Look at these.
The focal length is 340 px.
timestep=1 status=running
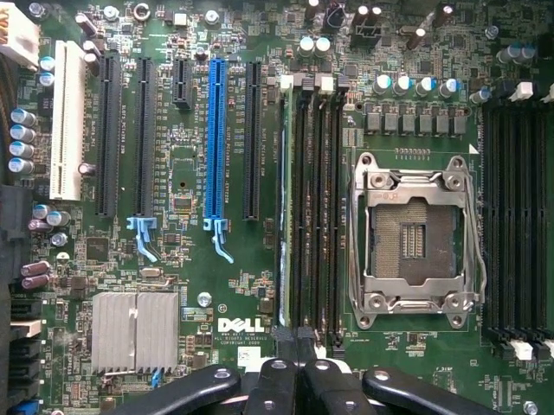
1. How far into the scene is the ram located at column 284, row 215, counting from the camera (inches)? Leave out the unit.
7.2
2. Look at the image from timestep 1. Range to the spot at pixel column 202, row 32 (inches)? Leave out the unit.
7.9
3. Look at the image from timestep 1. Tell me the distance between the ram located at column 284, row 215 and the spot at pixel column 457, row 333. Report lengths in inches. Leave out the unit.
5.0
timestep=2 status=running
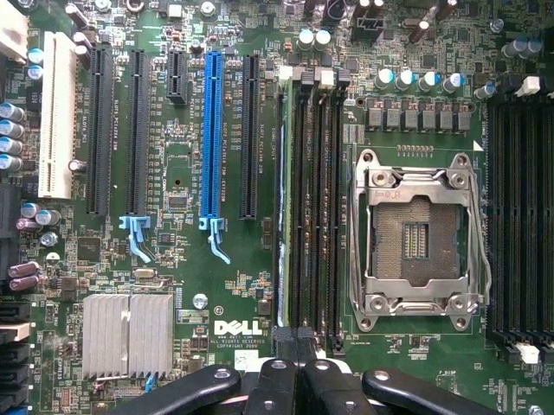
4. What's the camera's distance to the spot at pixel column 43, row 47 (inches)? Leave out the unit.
7.4
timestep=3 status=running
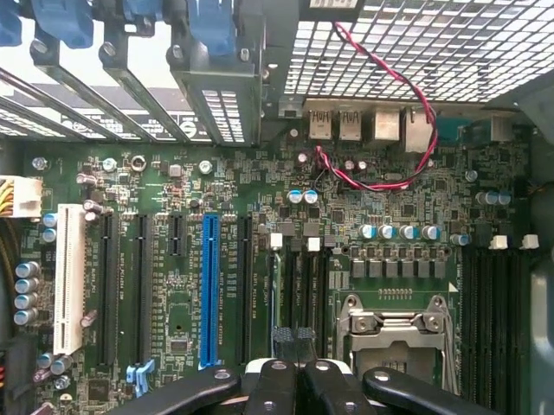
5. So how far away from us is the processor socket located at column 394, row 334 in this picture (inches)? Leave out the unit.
8.2
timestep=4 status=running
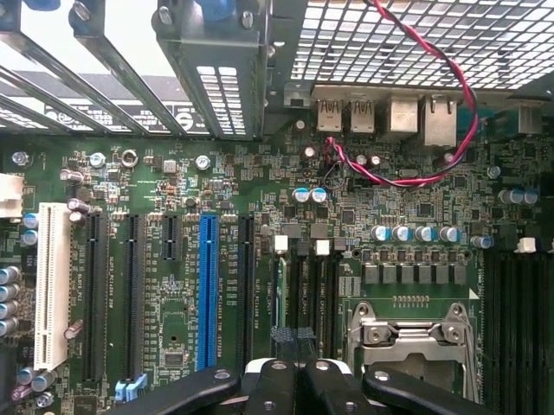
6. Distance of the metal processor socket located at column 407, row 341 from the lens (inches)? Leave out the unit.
7.5
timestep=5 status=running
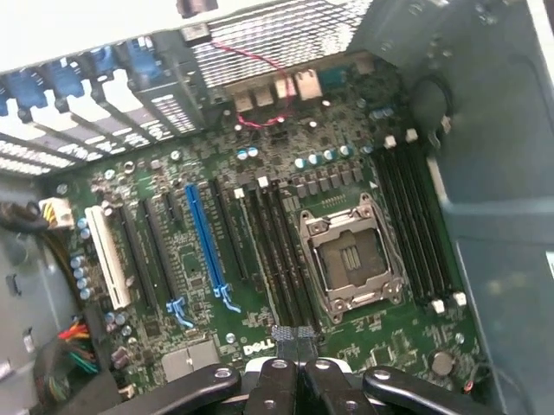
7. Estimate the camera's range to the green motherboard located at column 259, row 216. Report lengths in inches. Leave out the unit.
11.7
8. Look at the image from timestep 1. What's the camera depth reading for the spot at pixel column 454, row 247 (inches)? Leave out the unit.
8.0
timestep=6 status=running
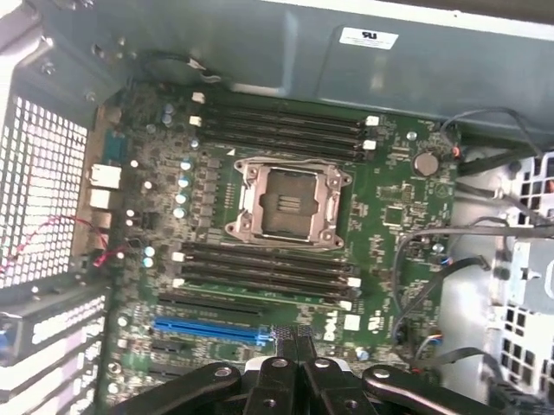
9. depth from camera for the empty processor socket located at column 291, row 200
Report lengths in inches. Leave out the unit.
11.7
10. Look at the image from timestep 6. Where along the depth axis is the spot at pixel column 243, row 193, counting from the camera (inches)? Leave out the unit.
11.7
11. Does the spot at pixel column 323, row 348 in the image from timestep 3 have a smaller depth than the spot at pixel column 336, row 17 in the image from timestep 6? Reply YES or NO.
NO
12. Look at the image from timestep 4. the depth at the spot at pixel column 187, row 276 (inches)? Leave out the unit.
7.6
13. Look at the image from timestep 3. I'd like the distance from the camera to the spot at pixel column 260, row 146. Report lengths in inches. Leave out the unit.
8.5
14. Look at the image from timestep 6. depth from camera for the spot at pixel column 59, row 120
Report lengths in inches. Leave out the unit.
9.1
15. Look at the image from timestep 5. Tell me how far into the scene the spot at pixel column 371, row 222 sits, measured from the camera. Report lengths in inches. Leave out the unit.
11.7
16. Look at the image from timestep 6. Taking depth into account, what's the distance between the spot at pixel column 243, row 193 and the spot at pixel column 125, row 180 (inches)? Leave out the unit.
3.9
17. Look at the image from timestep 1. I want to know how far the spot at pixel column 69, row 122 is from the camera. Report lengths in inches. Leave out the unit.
7.3
